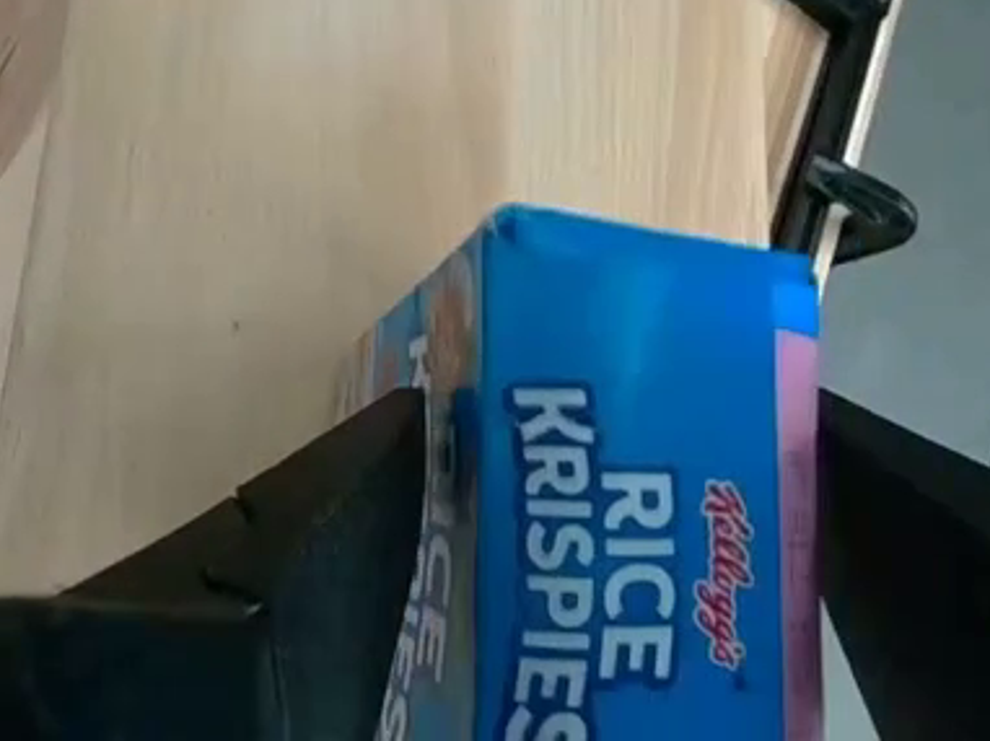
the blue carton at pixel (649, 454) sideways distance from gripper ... 0.001 m to the right
